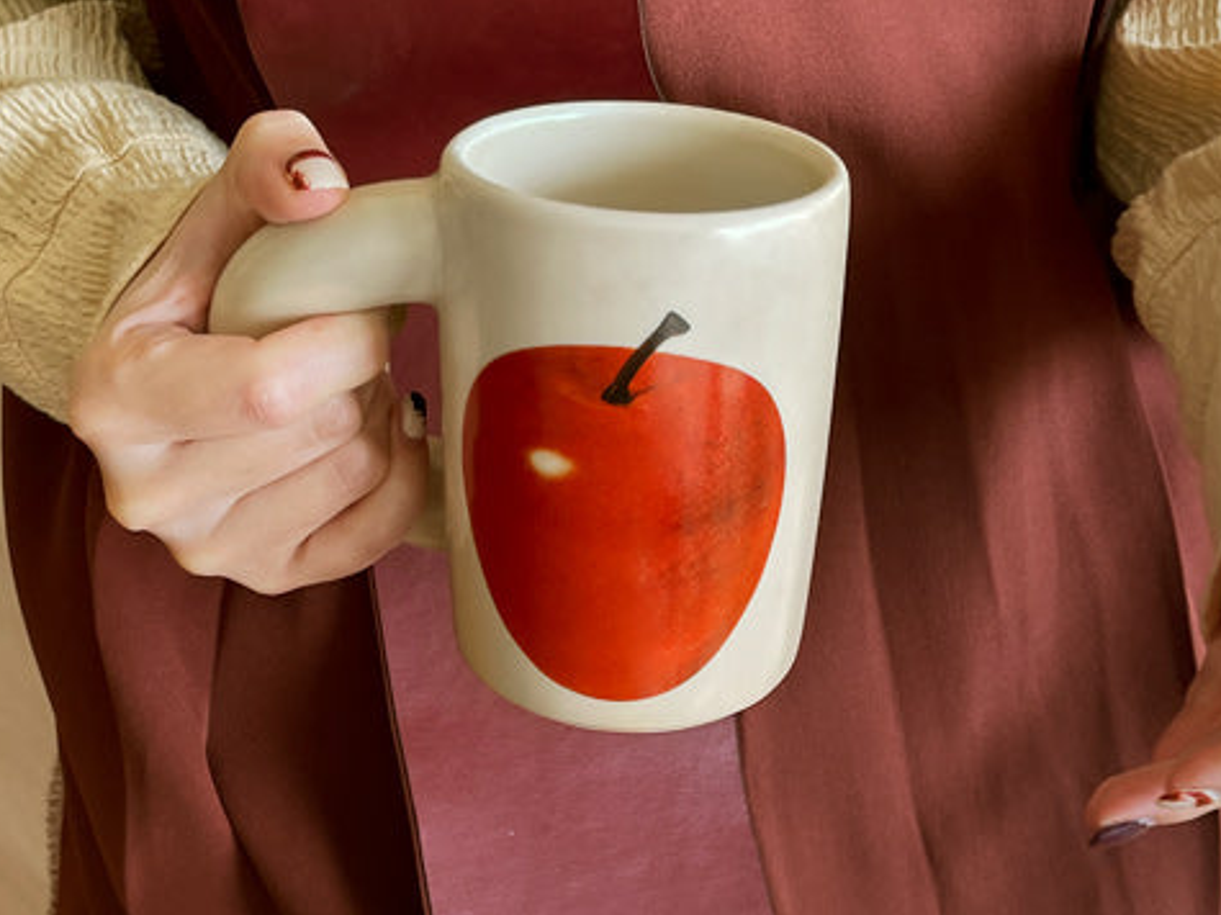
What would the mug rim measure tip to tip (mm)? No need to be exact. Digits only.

85

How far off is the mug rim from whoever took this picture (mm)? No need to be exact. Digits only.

638

